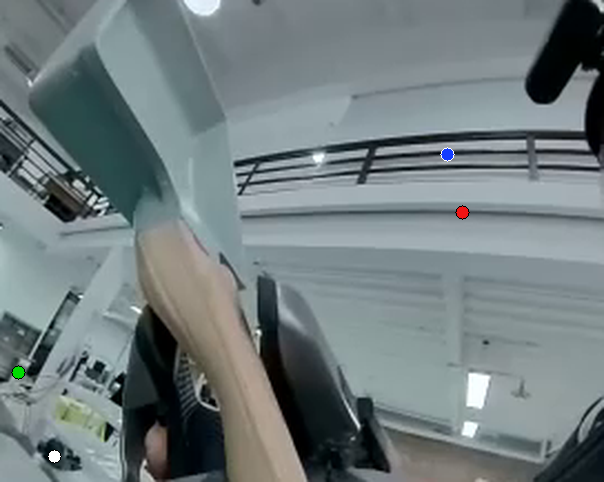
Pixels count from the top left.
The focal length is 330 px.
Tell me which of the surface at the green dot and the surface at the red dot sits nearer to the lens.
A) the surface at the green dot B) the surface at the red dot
B
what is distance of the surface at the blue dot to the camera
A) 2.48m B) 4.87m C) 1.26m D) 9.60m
A
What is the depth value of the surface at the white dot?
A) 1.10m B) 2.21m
B
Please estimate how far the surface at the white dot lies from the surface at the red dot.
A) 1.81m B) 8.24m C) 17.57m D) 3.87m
D
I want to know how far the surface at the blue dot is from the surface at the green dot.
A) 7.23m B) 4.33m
A
